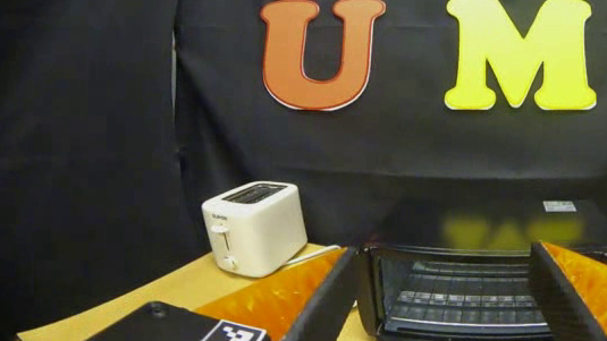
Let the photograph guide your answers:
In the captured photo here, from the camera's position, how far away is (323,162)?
2.658 ft

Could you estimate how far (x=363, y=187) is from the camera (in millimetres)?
784

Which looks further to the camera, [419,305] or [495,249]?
[419,305]

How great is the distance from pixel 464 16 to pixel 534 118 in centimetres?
29.1

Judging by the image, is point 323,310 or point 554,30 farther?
point 554,30

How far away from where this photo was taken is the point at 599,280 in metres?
0.089

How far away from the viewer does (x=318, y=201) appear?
32.84 inches

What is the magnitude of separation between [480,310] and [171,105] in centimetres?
81.5

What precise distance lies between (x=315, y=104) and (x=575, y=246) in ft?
2.027

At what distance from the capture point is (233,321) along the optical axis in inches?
4.06

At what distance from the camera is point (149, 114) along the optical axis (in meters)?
0.832

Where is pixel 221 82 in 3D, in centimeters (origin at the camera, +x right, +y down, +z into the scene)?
(-21.2, -22.9, 86.5)

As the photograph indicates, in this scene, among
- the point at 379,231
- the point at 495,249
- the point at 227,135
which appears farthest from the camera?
the point at 227,135

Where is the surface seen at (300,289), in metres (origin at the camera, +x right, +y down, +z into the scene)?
(-0.005, 0.048, 0.125)

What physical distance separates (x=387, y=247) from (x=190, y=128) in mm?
699

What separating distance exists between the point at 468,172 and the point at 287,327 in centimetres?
67.7

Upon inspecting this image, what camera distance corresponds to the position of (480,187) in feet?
2.222

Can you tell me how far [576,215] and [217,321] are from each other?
1.524ft

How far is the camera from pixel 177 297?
0.588 meters

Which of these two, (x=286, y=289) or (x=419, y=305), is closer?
(x=286, y=289)

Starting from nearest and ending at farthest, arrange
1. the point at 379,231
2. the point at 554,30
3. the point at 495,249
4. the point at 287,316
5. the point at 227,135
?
the point at 287,316 → the point at 495,249 → the point at 379,231 → the point at 554,30 → the point at 227,135

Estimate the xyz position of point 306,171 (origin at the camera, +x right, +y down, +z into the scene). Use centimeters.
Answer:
(0.7, 0.3, 83.1)

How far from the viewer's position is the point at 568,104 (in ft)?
1.874
